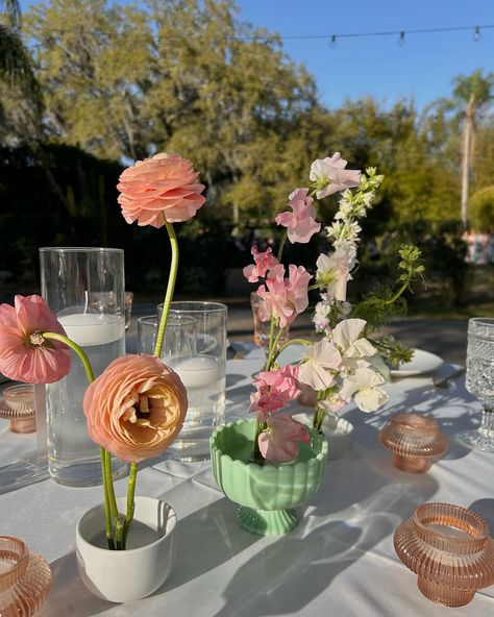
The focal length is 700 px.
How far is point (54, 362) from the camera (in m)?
0.535
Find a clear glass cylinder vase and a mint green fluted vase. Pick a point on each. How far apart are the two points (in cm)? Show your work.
Clear glass cylinder vase: at (100, 341), depth ≈ 74.8 cm
Mint green fluted vase: at (265, 479), depth ≈ 63.9 cm
Offset in the image plane ≈ 21.0 cm
Depth offset = 74.8 − 63.9 = 10.9 cm
Total distance = √(offset in the image plane² + depth offset²) = √(21.0² + 10.9²) = 23.7 cm
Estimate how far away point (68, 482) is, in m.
0.763
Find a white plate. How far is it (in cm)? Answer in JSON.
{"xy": [418, 365], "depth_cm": 122.8}
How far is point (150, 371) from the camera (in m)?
0.508
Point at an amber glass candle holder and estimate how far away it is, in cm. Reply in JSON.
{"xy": [413, 441], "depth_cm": 80.5}
